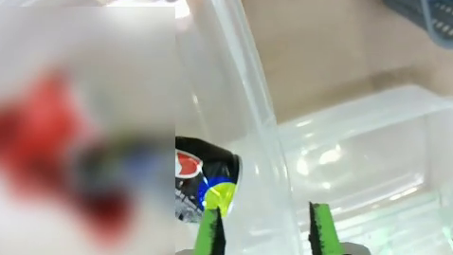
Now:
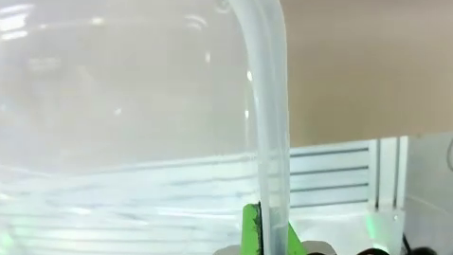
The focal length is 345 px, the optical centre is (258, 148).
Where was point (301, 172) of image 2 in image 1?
hidden
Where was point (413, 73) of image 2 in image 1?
out of view
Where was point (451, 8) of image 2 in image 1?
out of view
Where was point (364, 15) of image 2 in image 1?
out of view
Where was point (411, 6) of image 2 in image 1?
out of view
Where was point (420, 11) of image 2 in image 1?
out of view
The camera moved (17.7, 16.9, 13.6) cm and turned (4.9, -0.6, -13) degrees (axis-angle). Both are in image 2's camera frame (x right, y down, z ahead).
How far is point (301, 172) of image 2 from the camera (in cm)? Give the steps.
Match in image 1: hidden, so can't triangulate
Estimated depth ~ 50.9 cm
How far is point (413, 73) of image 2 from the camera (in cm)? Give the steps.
Match in image 1: out of view, so can't triangulate
Estimated depth ~ 29.4 cm
